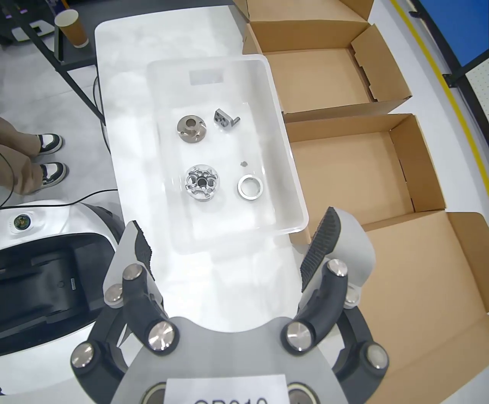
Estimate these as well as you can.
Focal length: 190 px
To drag the bracket at [226, 119] across to the gear-like disc at [201, 183], does it go up or down in the image?

Down.

What displacement of the gear-like disc at [201, 183], in camera-frame left/right, up/down and forward/back, would make it coincide with the flanged hub at [192, 129]?

Left by 0.026 m; up by 0.108 m; forward by 0.044 m.

Does the flanged hub at [192, 129] have a width smaller than 0.08 m?

Yes.

